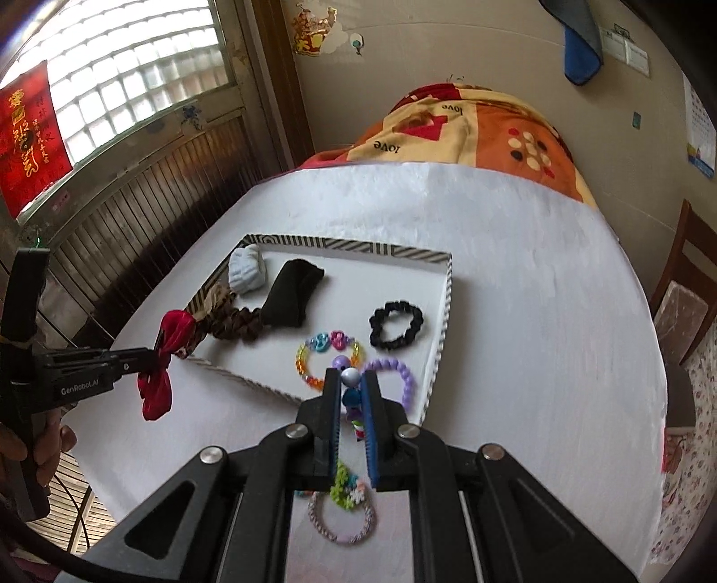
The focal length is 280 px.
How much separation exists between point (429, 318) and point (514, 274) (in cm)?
15.6

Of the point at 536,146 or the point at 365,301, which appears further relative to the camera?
the point at 536,146

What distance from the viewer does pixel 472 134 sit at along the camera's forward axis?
45.9 centimetres

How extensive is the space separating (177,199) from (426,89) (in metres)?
0.692

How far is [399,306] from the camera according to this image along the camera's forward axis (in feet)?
1.042

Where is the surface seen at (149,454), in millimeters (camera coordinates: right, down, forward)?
(-244, 183, 239)

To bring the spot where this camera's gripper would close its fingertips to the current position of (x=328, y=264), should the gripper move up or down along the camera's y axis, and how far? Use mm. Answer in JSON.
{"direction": "up", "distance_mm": 98}

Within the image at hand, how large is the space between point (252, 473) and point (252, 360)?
10.60 inches

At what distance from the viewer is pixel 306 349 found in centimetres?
30.8

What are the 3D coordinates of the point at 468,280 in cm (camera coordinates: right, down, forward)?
(16.5, -3.5, 34.6)

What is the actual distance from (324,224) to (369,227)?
0.279ft

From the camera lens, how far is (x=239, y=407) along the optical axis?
0.904 feet

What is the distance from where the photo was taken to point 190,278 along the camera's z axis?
0.443 m

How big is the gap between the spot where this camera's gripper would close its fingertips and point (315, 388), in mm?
161

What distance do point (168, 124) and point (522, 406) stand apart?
0.798m

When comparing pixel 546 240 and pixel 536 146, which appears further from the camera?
pixel 536 146

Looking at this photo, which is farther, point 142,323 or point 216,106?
point 216,106

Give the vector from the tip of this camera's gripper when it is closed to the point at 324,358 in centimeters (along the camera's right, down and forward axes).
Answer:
(-2.5, 2.1, 17.1)

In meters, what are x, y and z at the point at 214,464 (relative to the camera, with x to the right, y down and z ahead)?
(-0.036, 0.043, 0.060)

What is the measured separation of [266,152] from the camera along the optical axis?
2.426 feet

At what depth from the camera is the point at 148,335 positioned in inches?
14.48

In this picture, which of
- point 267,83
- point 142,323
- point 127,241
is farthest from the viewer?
point 267,83

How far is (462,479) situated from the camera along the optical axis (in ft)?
0.207

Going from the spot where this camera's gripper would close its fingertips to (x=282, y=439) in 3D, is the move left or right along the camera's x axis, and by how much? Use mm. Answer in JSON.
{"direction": "left", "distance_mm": 20}

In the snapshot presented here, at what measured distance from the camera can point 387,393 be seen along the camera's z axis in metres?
0.263

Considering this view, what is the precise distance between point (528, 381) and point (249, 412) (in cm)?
30.6

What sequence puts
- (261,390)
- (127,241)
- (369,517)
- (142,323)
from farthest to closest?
1. (127,241)
2. (142,323)
3. (261,390)
4. (369,517)
